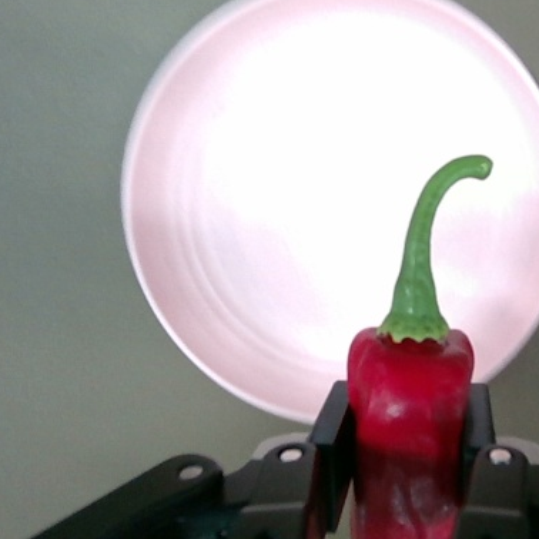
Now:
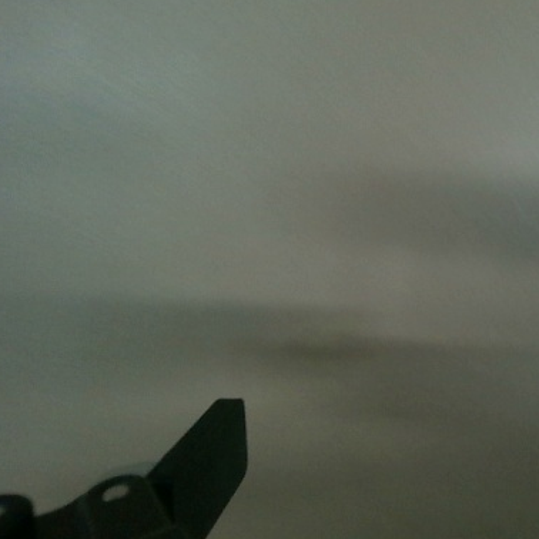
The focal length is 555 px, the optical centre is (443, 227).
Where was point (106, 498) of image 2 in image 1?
on the gripper
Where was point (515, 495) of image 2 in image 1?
out of view
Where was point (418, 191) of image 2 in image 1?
out of view
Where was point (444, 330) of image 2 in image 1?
out of view
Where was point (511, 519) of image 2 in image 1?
out of view
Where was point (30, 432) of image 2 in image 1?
out of view
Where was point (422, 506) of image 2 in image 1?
out of view
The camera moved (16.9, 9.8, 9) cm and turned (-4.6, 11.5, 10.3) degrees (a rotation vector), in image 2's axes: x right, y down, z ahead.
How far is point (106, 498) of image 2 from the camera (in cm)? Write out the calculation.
Same point in image 1: it moves with the camera, so can't triangulate
Depth ≈ 10.2 cm
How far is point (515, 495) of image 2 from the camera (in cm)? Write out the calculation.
Same point in image 1: out of view, so can't triangulate
Depth ≈ 26.1 cm
